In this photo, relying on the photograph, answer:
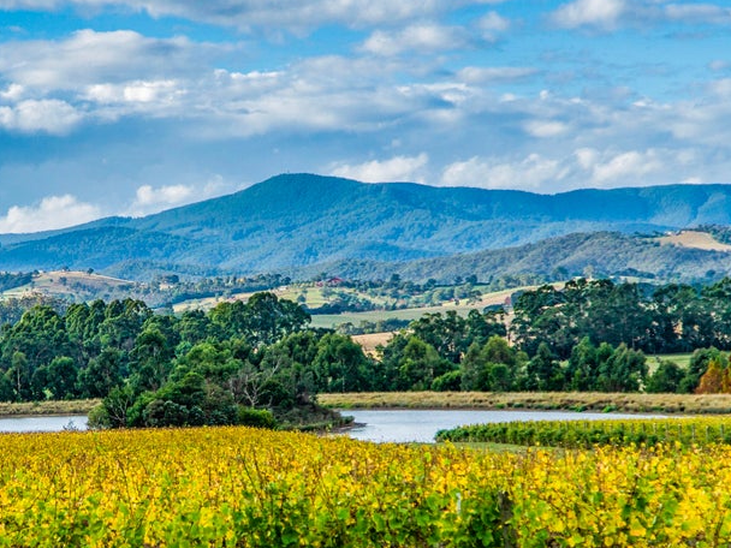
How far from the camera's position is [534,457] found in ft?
59.5

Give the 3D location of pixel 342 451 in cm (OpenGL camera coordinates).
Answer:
(-52, -376, -2750)

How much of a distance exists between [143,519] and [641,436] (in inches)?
1632

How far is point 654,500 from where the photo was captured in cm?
1497

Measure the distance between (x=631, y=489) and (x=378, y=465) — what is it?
18.4ft

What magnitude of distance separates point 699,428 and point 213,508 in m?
43.1

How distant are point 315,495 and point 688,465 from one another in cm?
480

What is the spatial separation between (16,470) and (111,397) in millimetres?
51748

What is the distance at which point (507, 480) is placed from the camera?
1555 cm

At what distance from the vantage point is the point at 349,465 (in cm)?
1914

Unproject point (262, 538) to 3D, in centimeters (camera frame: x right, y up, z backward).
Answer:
(-121, -310, -1510)

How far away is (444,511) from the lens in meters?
14.7

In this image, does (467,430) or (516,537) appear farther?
(467,430)

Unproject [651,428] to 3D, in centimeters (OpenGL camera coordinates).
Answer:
(1199, -656, -5673)

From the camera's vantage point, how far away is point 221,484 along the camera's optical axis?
1675 cm

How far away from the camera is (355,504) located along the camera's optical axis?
49.6 ft

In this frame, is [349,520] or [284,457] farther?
[284,457]

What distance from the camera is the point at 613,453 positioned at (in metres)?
18.2

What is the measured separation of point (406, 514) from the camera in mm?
14964

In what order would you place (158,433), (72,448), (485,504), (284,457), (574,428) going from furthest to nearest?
1. (574,428)
2. (158,433)
3. (72,448)
4. (284,457)
5. (485,504)

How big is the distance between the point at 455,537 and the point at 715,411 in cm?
7119

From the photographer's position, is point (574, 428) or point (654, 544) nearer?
point (654, 544)

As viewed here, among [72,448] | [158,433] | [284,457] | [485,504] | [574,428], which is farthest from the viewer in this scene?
[574,428]
